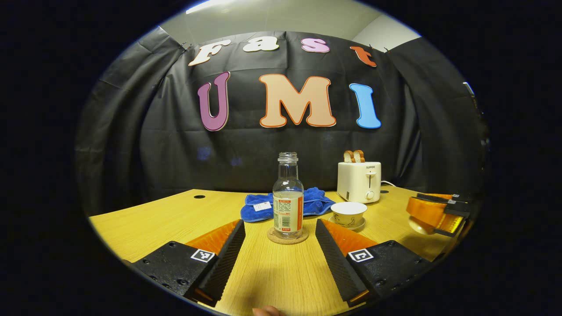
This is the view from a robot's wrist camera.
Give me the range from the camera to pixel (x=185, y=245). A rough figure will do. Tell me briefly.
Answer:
Roughly 7cm.
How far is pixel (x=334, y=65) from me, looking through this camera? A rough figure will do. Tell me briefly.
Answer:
I'd estimate 58cm.
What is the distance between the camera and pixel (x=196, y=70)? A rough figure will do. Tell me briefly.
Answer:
The camera is 59cm from pixel (x=196, y=70).
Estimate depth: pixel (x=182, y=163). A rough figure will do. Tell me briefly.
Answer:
Around 64cm.
